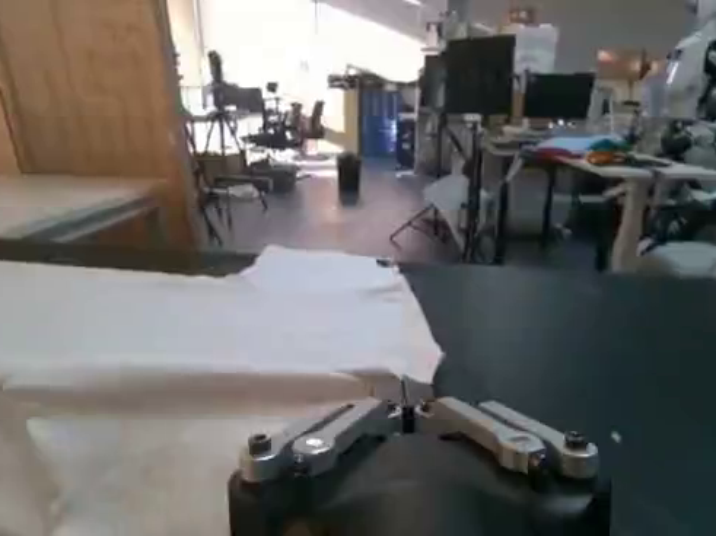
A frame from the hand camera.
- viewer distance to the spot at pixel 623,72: 672 centimeters
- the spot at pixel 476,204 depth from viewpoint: 235 centimeters
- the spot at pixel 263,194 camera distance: 525 centimeters
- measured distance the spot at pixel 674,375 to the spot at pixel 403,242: 328 centimeters
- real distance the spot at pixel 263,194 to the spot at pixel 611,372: 511 centimeters
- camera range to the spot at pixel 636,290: 53 centimeters
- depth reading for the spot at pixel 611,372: 37 centimeters
